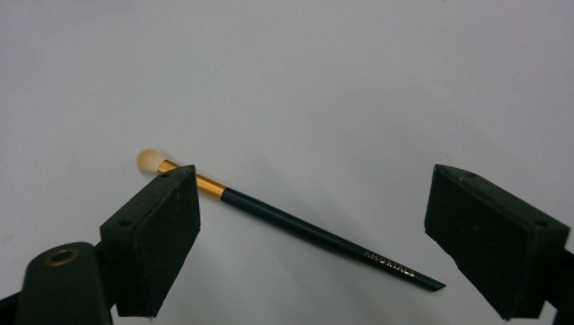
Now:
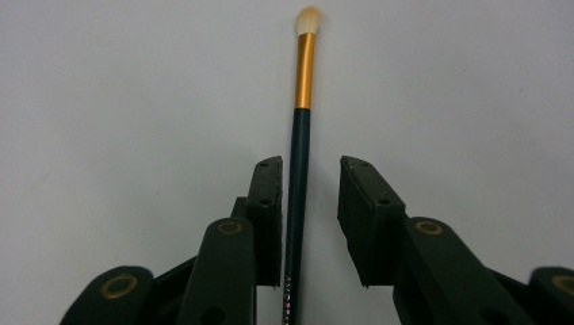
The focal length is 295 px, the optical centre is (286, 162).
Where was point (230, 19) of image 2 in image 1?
[206, 106]
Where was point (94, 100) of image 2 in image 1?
[75, 169]
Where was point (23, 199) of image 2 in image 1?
out of view
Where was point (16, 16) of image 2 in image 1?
[22, 104]
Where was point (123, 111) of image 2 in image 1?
[102, 178]
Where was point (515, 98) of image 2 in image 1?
[440, 163]
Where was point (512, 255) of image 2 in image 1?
[466, 301]
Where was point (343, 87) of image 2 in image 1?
[299, 156]
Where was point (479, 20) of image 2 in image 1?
[402, 108]
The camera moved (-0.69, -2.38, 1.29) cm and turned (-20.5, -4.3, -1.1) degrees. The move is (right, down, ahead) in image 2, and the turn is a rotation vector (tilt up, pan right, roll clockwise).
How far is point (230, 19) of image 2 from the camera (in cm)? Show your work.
Same point in image 1: (206, 106)
Lens distortion: small
Without the rotation = (206, 106) rotated by (20.5, 4.3, 1.1) degrees = (222, -16)
Shift in y = -16 − 19 = -35 px
Pixels from centre = -16 − 162 = -178 px
Depth = (focal length × move down − pixels from centre × move ahead) / shift = (295 × (-2.38) − (-178) × 1.29) / (-35) = (-702.1 − (-229.62)) / (-35) = -472.48 / (-35) = 13.5 cm
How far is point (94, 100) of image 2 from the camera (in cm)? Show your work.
Same point in image 1: (75, 169)
Lens distortion: small
Without the rotation = (75, 169) rotated by (20.5, 4.3, 1.1) degrees = (97, 58)
Shift in y = 58 − 100 = -42 px
Pixels from centre = 58 − 162 = -104 px
Depth = (focal length × move down − pixels from centre × move ahead) / shift = (295 × (-2.38) − (-104) × 1.29) / (-42) = (-702.1 − (-134.16)) / (-42) = -567.94 / (-42) = 13.5 cm
